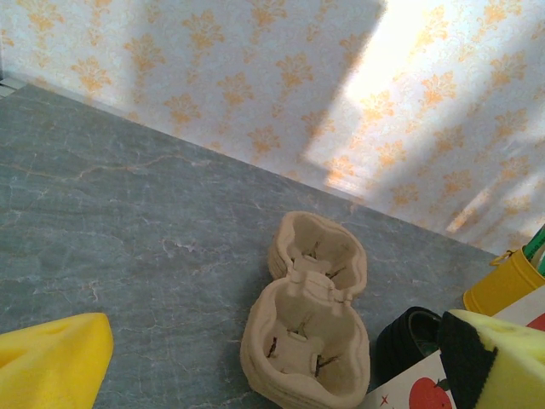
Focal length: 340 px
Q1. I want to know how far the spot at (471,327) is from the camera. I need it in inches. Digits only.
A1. 3.1

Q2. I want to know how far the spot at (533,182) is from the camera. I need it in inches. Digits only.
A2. 23.9

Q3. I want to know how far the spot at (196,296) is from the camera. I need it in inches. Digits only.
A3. 13.5

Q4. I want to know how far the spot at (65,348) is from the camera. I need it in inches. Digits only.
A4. 3.0

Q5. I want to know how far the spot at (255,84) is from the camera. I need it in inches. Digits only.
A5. 20.2

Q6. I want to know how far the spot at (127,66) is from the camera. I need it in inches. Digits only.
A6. 19.8

